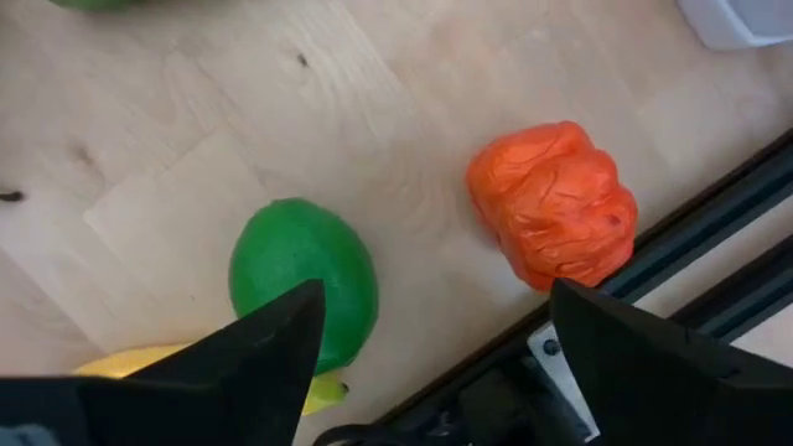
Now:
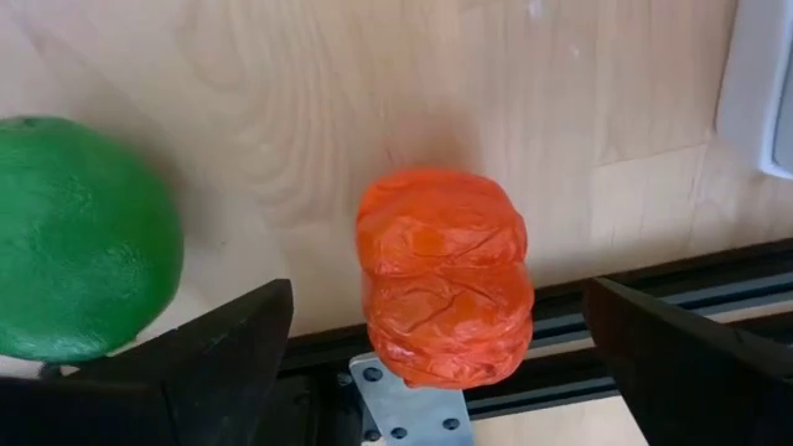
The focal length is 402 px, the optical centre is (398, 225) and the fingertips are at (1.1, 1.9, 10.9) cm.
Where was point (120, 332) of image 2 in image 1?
[347, 351]
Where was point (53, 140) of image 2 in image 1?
[292, 211]
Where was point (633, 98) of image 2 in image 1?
[632, 53]
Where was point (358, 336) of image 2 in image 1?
[526, 324]
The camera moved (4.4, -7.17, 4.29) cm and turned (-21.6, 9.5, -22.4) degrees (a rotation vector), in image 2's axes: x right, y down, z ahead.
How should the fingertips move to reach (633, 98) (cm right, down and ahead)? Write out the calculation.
Same point in image 1: (632, 53)
Lens distortion: small
Without the rotation = (632, 53) rotated by (21.6, -9.5, 22.4) degrees = (670, -21)
Parallax in y = -21 - 98 = -119 px
Pixels from centre = -21 - 225 = -246 px
Depth = (focal length * move down - pixels from centre * move ahead) / parallax = (402 * (-7.17) - (-246) * 4.29) / (-119) = (-2882.34 - (-1055.34)) / (-119) = -1827 / (-119) = 15.4 cm
Right of the camera ≈ 9.2 cm
Down from the camera ≈ -4.9 cm
Offset = (right, down, depth) - fingertips = (9.2, -4.9, 15.4) - (1.1, 1.9, 10.9) = (8.1, -6.8, 4.5) cm
Would closing now pinch that exact spot? no
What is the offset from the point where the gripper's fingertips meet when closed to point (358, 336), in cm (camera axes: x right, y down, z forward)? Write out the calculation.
Same point in image 1: (526, 324)
Lens distortion: small
Without the rotation = (526, 324) rotated by (21.6, -9.5, 22.4) degrees = (438, 199)
Parallax in y = 199 - 336 = -137 px
Pixels from centre = 199 - 225 = -26 px
Depth = (focal length * move down - pixels from centre * move ahead) / parallax = (402 * (-7.17) - (-26) * 4.29) / (-137) = (-2882.34 - (-111.54)) / (-137) = -2770.8 / (-137) = 20.2 cm
Right of the camera = (x - centre x) * depth / focal length = (358 - 398) * 20.2 / 402 = -2.0 cm
Down from the camera = (y - centre y) * depth / focal length = (336 - 225) * 20.2 / 402 = 5.6 cm
Offset = (right, down, depth) - fingertips = (-2.0, 5.6, 20.2) - (1.1, 1.9, 10.9) = (-3.1, 3.7, 9.3) cm
Would closing now pinch that exact spot? no
